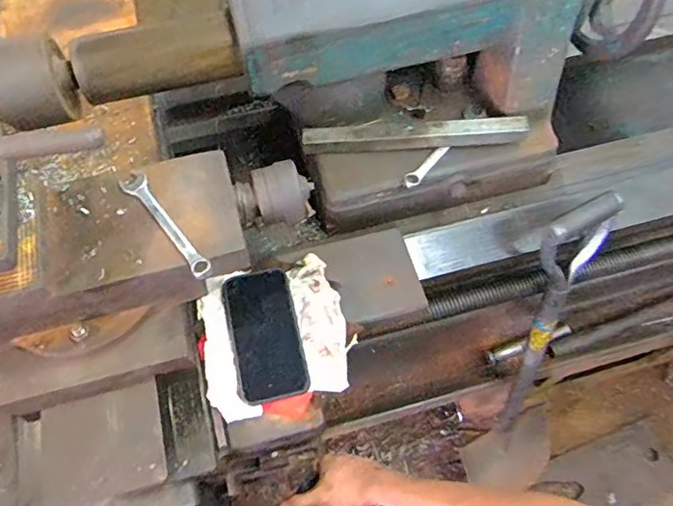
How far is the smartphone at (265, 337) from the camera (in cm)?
68.7
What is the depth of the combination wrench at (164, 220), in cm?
59.1
